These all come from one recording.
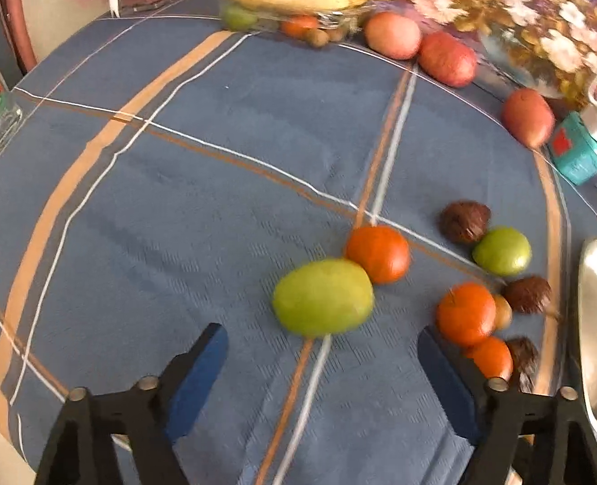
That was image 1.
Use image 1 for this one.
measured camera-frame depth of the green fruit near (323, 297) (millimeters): 122
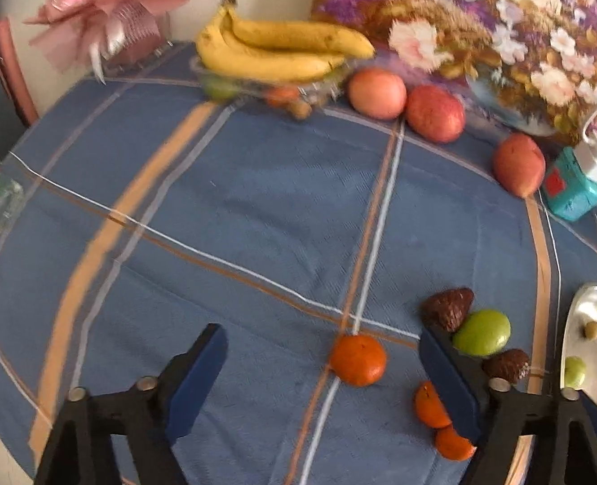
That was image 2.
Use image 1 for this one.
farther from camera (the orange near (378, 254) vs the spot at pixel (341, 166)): spot at pixel (341, 166)
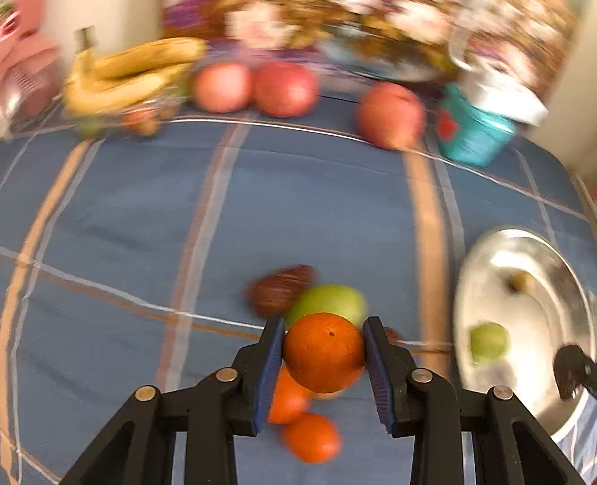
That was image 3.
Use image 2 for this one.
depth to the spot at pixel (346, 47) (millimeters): 235
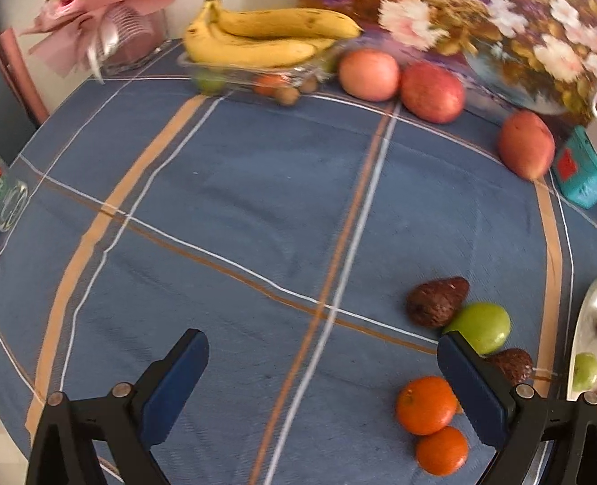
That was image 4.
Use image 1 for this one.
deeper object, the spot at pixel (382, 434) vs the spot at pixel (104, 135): spot at pixel (104, 135)
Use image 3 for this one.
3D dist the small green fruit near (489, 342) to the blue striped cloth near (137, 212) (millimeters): 322
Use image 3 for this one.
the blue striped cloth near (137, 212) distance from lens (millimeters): 228
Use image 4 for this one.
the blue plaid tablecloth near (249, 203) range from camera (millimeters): 218
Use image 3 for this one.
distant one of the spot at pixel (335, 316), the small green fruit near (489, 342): small green fruit near (489, 342)
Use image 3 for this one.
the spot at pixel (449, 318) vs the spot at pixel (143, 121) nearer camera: spot at pixel (449, 318)
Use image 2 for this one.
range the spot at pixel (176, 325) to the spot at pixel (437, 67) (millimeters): 398
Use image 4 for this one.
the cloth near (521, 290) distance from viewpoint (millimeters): 176
